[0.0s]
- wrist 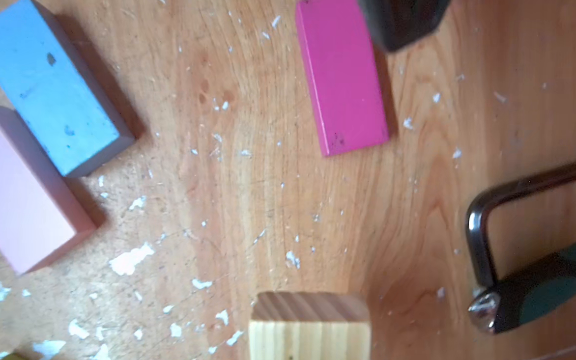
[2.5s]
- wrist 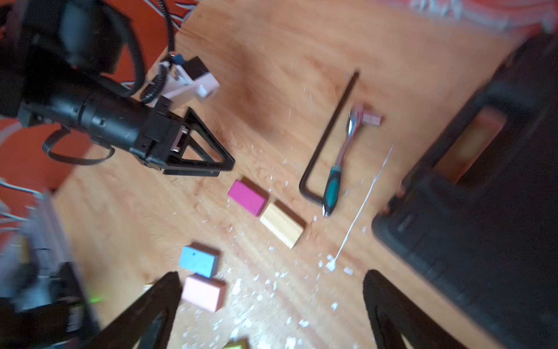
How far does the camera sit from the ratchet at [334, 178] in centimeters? 26.1 cm.
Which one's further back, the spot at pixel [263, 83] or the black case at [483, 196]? The spot at pixel [263, 83].
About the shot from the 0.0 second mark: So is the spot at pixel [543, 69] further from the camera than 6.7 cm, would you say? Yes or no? Yes.
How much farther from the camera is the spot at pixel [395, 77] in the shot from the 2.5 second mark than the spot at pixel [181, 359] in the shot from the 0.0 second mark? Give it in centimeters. 13.3 cm.
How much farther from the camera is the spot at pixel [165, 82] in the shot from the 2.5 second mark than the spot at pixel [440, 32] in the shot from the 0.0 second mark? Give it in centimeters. 5.9 cm.
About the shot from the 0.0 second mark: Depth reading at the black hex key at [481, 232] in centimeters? 14.9 cm.
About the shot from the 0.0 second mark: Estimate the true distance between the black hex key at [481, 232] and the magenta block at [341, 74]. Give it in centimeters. 9.4 cm.
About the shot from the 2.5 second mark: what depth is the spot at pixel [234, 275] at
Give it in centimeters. 29.6 cm.
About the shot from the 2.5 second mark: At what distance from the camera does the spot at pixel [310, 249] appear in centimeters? 27.2 cm.
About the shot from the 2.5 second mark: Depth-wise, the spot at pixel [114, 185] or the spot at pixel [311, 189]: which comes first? The spot at pixel [311, 189].
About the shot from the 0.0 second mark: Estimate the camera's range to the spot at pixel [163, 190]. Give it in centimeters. 15.8 cm.
